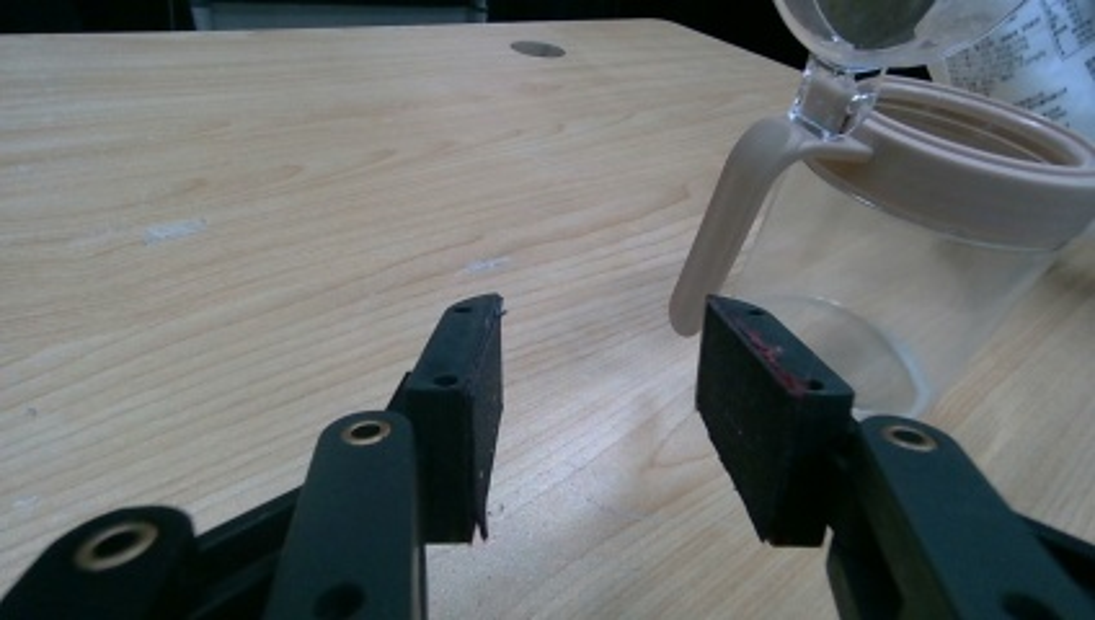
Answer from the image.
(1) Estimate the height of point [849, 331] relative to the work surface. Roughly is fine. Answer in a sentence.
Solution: Its height is 0.04 meters.
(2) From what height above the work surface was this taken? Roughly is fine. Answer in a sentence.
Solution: The camera is at 0.14 meters.
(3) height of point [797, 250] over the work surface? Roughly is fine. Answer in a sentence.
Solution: It's 0.05 meters up.
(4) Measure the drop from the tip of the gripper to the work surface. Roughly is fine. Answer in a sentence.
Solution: The tips are 0.06 meters up.
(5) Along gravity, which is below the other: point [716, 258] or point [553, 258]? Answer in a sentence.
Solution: Point [553, 258] is lower.
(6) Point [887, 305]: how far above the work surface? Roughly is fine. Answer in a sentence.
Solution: Its height is 0.05 meters.
